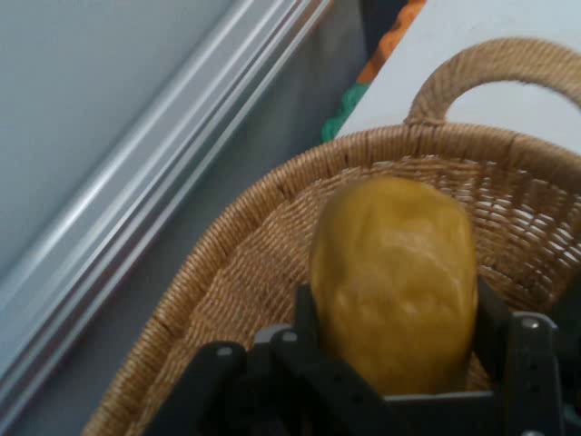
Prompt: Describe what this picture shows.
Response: A black gripper holds a rounded, brownish-yellow object over a woven wicker basket with a rope-like handle, next to a grey panel with metal trim.

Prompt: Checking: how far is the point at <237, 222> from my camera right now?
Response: Roughly 31.0 cm from the viewpoint.

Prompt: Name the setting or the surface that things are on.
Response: A white surface beside a grey panel with metal trim

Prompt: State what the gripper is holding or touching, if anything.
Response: A rounded, brownish-yellow object

